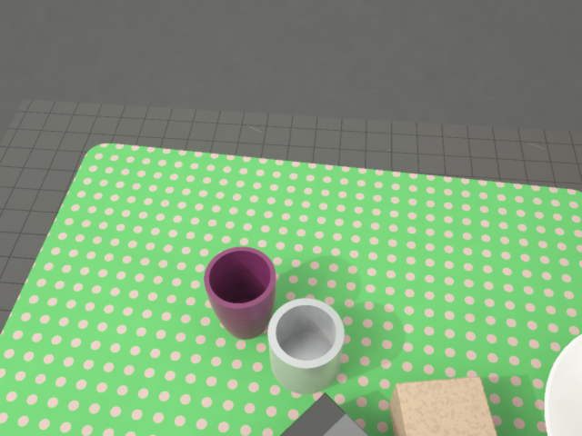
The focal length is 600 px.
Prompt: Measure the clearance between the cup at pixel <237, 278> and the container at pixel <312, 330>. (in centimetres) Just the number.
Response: 0.6

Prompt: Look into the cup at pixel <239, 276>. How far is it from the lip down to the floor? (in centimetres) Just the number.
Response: 5.4

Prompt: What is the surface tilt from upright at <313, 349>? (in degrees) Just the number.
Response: 90

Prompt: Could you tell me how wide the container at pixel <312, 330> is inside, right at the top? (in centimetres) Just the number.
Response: 3.8

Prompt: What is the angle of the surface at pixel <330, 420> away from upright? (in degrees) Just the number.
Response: 90

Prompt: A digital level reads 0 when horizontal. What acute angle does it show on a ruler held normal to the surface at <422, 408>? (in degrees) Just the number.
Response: 90

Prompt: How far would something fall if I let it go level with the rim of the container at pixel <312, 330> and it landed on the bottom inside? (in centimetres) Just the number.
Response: 3.7

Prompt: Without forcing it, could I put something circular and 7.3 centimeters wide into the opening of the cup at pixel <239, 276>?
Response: no

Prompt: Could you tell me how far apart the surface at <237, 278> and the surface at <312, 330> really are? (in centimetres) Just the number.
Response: 6.2

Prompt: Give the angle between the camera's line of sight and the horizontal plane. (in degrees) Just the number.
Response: 53

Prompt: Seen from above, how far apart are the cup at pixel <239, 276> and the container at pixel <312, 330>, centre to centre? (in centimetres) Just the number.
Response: 5.2

